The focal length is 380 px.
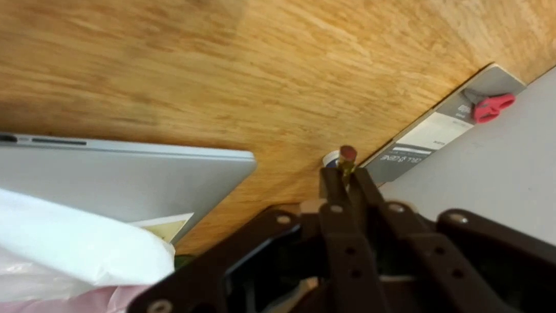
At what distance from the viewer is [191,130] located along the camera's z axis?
25.2cm

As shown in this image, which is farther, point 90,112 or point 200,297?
point 90,112

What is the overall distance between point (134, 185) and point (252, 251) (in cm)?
17.7

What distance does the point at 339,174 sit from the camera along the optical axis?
159mm

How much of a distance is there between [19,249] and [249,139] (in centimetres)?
16.2

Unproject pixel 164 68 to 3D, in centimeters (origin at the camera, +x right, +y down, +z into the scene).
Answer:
(-5.9, -4.6, 19.5)

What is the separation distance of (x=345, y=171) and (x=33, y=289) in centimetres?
23.6

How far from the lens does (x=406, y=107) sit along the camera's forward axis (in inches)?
14.46

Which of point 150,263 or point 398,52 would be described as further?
point 150,263

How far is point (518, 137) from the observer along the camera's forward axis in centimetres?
46.7

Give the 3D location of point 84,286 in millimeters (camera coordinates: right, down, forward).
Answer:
(-139, 93, 272)

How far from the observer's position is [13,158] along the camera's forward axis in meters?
0.187

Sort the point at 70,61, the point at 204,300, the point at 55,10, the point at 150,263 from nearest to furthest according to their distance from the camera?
the point at 204,300
the point at 55,10
the point at 70,61
the point at 150,263

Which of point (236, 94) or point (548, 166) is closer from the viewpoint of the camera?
point (236, 94)

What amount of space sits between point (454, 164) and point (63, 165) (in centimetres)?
47.3

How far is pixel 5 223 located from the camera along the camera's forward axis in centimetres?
20.7

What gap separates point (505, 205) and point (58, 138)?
1.624 ft

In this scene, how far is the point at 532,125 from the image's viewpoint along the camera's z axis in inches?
18.03

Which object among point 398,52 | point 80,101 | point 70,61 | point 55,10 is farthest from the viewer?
point 398,52

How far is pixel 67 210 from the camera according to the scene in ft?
0.786

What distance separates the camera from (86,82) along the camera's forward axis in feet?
0.599

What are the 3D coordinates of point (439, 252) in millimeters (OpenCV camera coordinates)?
(41, 25, 97)

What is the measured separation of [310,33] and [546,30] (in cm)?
27.0
